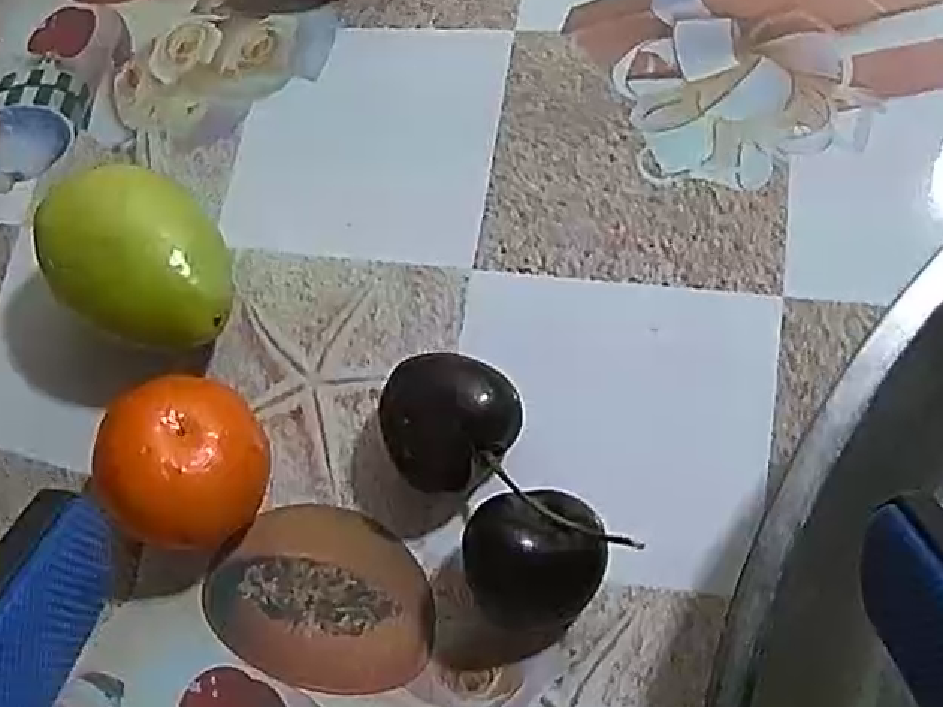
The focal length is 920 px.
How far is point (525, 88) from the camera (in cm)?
21.2
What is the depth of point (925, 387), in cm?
14.7
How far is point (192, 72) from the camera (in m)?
0.238
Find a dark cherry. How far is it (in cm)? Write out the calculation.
Pixel: (446, 416)
Endpoints: (393, 464), (494, 368)
Size in the image = sqrt((494 - 393)^2 + (464 - 368)^2) = 139 px
Actual size ≈ 2.7 cm
Distance from the camera = focal length * actual size / size in the image = 920 * 2.7 / 139 = 17.9 cm
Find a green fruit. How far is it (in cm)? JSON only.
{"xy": [129, 254], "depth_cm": 18.4}
